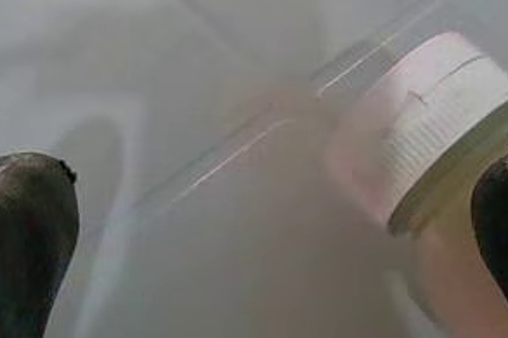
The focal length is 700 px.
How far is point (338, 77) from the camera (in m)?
0.20
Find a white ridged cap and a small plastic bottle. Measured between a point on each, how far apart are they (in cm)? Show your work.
White ridged cap: pixel (442, 92), depth: about 12.5 cm
Small plastic bottle: pixel (411, 149), depth: about 12.3 cm
Difference in the image plane: about 1.2 cm
Depth difference = 12.5 - 12.3 = 0.2 cm
Straight-line distance = sqrt(difference in the image plane^2 + depth difference^2) = sqrt(1.2^2 + 0.2^2) = 1.2 cm
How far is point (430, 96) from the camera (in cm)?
12.6
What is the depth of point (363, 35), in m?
0.22
